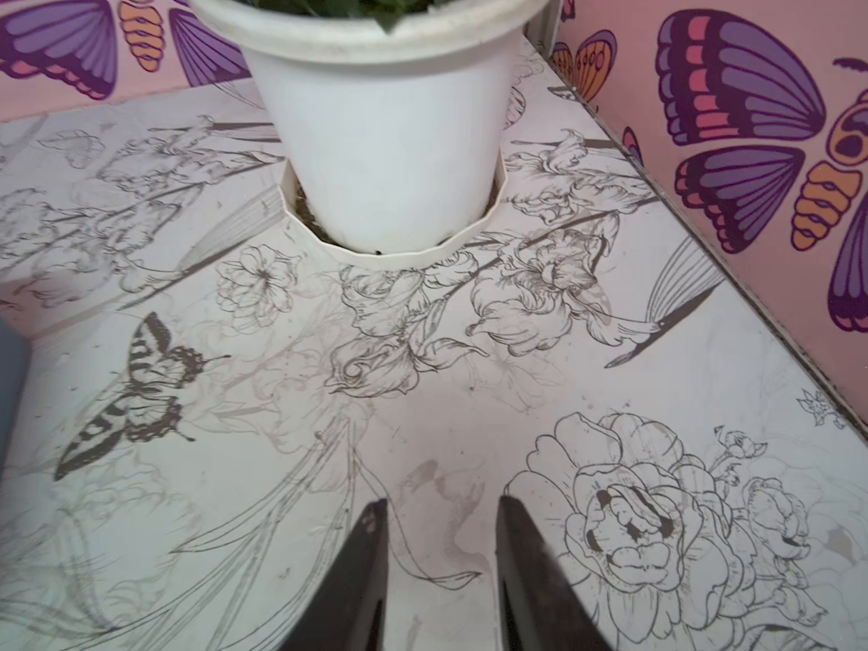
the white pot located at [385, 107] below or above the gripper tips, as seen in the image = above
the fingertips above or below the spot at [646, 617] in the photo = above
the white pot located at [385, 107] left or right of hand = left
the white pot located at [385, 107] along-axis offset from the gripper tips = 0.116 metres
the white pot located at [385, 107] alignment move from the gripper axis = 0.026 metres to the left, 0.086 metres up
